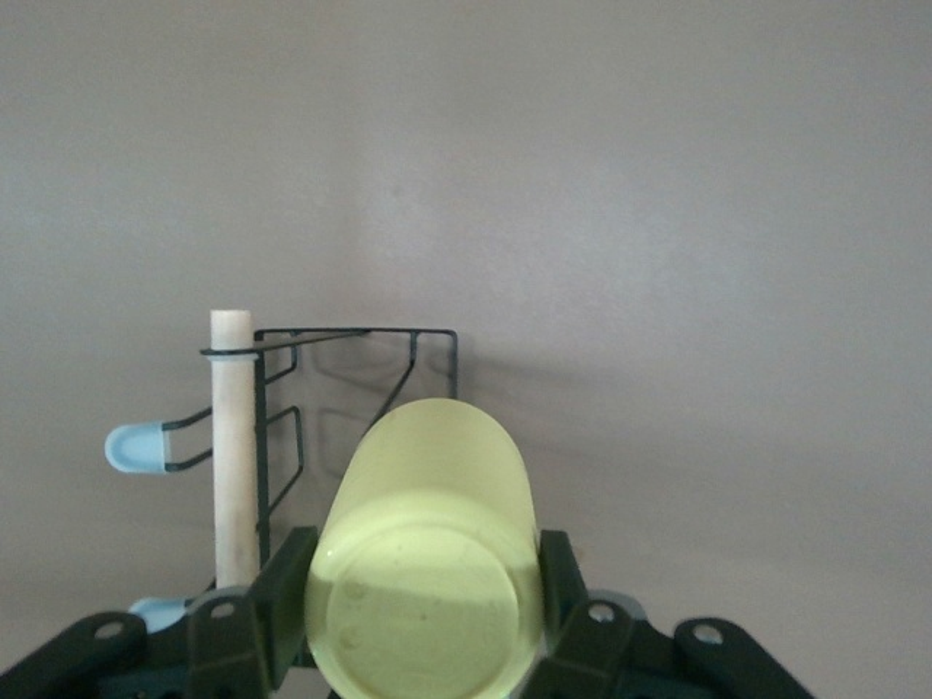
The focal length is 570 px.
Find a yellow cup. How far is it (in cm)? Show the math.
Position in the image: (423, 605)
Opposite edges: (318, 549), (536, 549)
Size in the image = 536 - 318 = 218 px
Actual size ≈ 5.2 cm
Distance = focal length · actual size / size in the image = 570 · 5.2 / 218 = 13.6 cm
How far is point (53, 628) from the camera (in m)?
0.40
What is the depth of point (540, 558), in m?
0.14
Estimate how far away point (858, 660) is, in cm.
35.7
